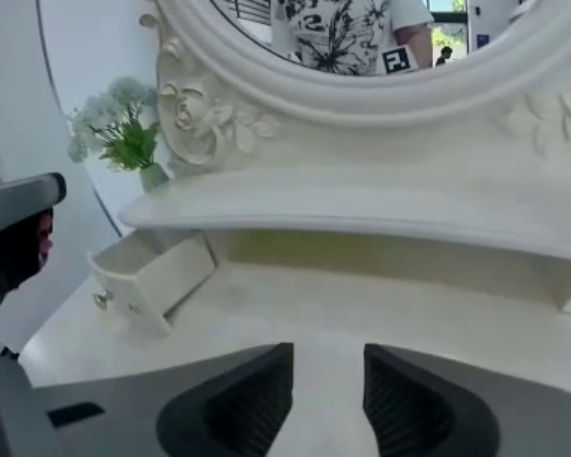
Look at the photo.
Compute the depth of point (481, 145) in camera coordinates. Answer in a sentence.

I'd say 0.166 m.

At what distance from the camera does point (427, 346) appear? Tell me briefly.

Roughly 0.146 m from the viewpoint.

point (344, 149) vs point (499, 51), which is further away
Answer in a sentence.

Point (344, 149) is farther.

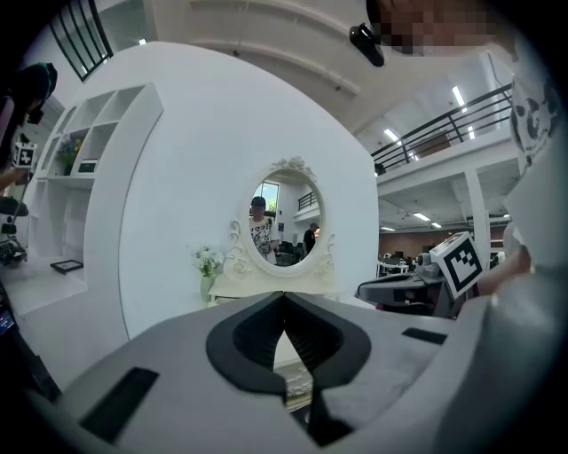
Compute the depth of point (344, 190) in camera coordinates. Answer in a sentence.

I'd say 0.930 m.

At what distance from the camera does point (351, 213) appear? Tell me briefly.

Roughly 0.931 m from the viewpoint.

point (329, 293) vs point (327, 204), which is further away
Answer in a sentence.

Point (327, 204) is farther.

